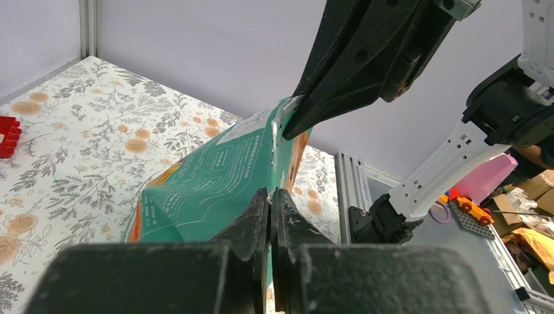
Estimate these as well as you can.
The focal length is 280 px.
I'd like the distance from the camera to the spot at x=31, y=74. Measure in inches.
approx. 22.6in

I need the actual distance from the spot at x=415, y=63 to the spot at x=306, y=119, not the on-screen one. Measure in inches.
approx. 3.1in

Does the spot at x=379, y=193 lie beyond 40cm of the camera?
yes

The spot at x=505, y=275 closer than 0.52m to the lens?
no

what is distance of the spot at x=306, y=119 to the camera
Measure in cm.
approx. 19.7cm

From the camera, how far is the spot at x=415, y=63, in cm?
approx. 17.6cm

